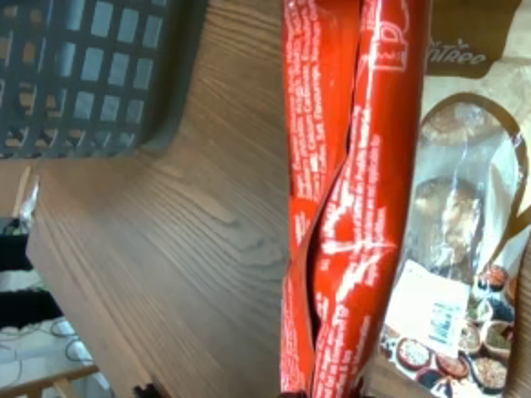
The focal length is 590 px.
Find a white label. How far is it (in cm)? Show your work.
Position in the image: (429, 296)
Endpoints: (418, 338), (444, 278)
Apparent size = √((444 − 418)² + (338 − 278)²) = 65 px
True size ≈ 3.6 cm
Depth = focal length × true size ÷ apparent size = 590 × 3.6 ÷ 65 = 32.7 cm
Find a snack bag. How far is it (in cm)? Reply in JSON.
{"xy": [519, 22], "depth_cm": 29.9}
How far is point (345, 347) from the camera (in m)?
0.085
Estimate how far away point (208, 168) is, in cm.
52.3
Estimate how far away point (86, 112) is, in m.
0.487
